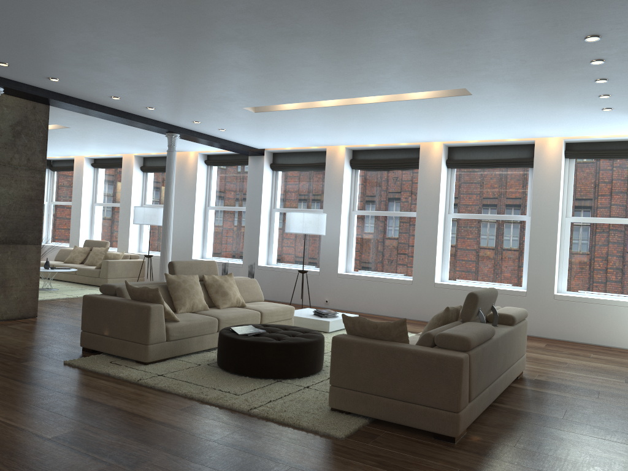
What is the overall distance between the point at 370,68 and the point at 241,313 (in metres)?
3.10

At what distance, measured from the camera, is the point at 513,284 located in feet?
28.7

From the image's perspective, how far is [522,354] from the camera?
5614 mm

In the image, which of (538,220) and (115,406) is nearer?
(115,406)

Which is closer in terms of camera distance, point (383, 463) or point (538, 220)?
point (383, 463)

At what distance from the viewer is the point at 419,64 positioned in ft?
16.7

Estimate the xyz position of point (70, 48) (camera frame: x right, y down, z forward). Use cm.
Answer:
(-234, -180, 523)

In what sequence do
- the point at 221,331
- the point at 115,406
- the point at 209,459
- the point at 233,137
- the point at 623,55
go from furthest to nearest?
the point at 233,137, the point at 221,331, the point at 623,55, the point at 115,406, the point at 209,459

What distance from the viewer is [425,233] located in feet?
30.2

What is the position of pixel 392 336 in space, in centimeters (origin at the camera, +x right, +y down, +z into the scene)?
(58, 75, 402)

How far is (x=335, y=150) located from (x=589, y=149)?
423cm

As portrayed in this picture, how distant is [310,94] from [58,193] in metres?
11.1

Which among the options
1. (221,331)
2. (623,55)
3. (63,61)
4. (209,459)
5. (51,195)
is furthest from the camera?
(51,195)

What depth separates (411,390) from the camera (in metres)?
3.79

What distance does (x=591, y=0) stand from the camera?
359cm

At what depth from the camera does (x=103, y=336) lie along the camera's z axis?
546 cm

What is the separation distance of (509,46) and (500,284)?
5.12m

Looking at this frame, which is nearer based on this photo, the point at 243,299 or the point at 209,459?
the point at 209,459

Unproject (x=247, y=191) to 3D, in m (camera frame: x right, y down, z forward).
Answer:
(-1.37, -0.90, 11.16)

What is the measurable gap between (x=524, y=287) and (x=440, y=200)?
6.30 ft

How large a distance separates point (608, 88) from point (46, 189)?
14119mm

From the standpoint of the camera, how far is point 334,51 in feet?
16.0

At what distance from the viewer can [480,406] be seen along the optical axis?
4.12 metres
